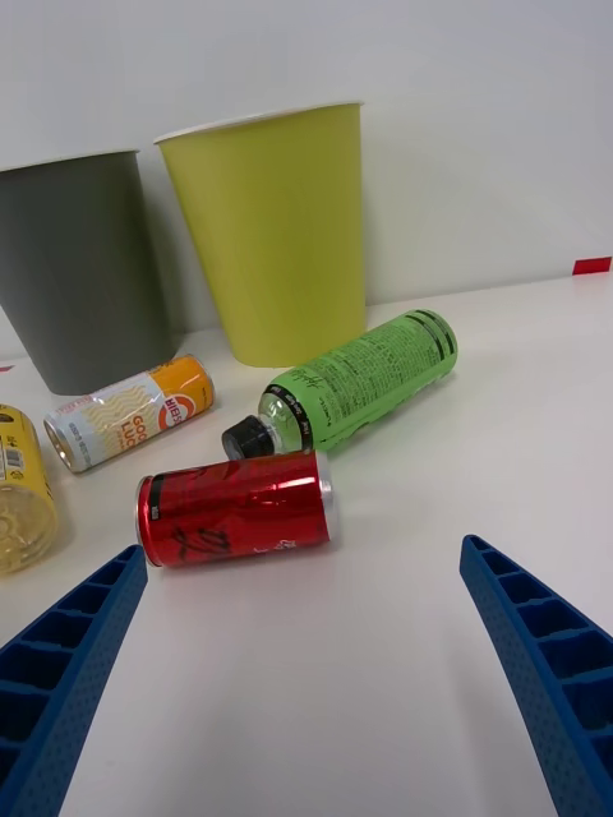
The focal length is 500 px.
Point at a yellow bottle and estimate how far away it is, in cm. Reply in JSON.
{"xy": [28, 517], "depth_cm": 30.0}
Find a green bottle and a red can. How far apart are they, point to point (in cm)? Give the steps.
Green bottle: pixel (326, 401), depth ≈ 33.4 cm
Red can: pixel (233, 508), depth ≈ 25.8 cm
Offset in the image plane ≈ 7.6 cm
Depth offset = 33.4 - 25.8 = 7.6 cm
Distance = √(offset in the image plane² + depth offset²) = √(7.6² + 7.6²) = 10.7 cm
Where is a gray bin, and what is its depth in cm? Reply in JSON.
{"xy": [79, 271], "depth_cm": 49.2}
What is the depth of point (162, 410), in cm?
41.8
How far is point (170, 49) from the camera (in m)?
0.530
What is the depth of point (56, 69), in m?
0.544
